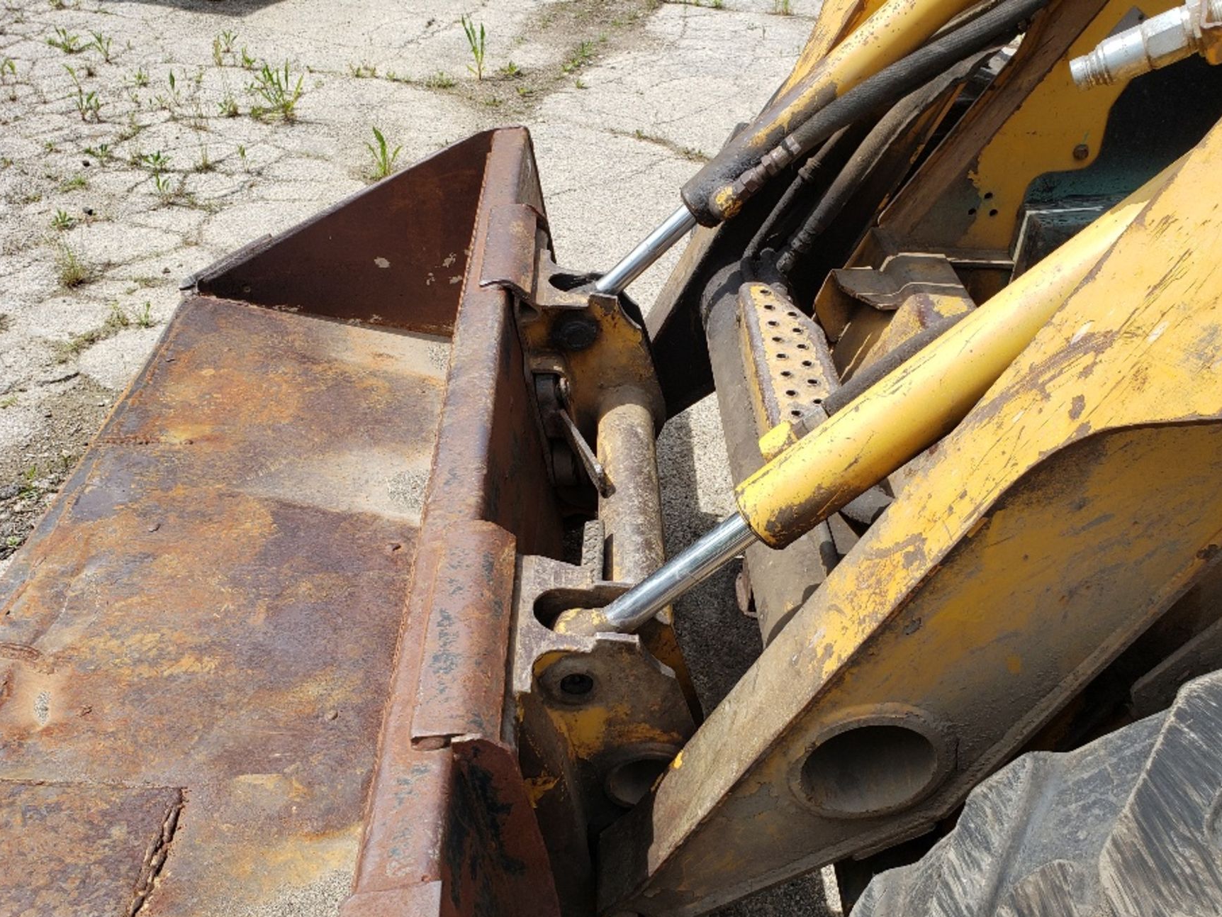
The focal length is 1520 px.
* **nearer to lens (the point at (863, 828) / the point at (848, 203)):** point at (863, 828)
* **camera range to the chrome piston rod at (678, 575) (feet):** 7.8
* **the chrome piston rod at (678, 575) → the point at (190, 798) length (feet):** 2.7
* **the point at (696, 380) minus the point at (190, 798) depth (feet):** 3.8
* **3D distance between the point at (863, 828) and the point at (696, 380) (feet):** 4.8
